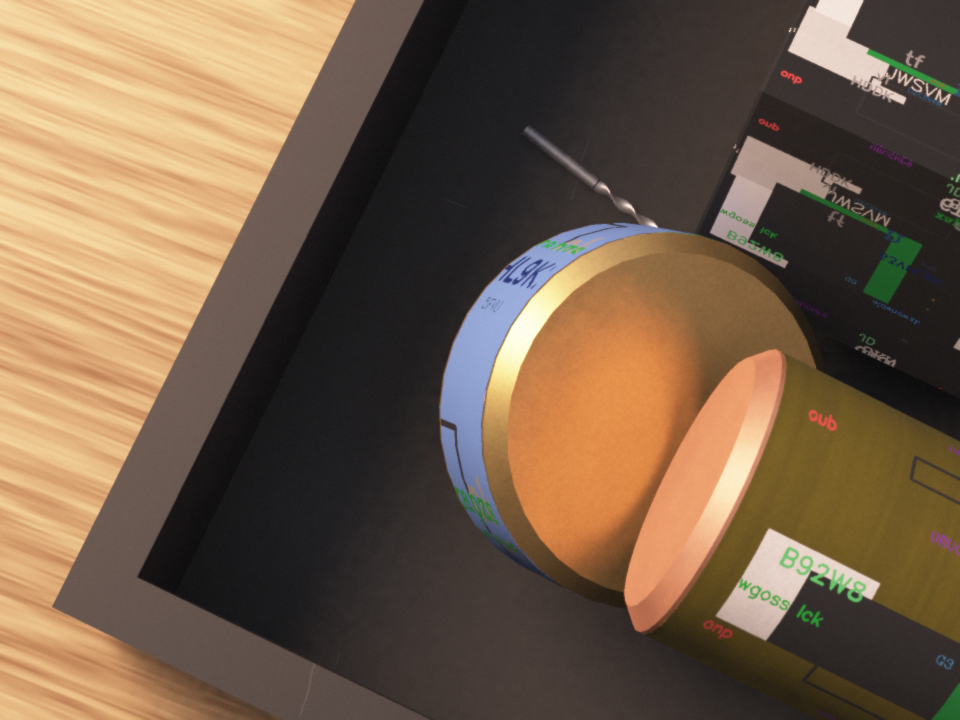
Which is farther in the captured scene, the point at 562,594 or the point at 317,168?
the point at 562,594

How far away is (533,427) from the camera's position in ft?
1.92

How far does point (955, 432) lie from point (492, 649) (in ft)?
0.41

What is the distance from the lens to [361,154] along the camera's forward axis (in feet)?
2.04

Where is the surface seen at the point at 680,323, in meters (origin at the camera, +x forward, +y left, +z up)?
(0.594, -0.044, 0.008)

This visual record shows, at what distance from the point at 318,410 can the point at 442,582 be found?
52 millimetres

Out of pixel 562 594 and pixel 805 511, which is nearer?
pixel 805 511

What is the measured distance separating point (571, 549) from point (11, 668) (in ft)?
0.51

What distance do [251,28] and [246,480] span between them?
0.12 meters

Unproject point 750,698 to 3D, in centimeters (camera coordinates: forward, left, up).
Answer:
(65.5, -6.6, -8.2)

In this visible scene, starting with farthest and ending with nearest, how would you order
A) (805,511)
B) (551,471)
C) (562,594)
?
(562,594)
(551,471)
(805,511)

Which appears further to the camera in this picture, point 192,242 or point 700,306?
point 192,242

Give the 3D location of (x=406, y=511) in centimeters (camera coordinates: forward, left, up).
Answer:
(66.1, 1.8, -3.7)

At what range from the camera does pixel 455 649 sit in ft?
2.15

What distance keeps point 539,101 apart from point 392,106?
5.4 centimetres

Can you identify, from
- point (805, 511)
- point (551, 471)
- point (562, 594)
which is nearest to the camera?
point (805, 511)

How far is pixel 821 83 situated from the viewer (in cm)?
58.2

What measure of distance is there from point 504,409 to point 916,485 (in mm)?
93

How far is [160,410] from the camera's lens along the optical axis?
0.59 m

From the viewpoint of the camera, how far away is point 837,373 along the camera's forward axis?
2.183 feet

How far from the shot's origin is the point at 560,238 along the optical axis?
60.9 centimetres

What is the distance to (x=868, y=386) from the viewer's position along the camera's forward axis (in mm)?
665

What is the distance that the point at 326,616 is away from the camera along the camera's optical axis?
0.66m
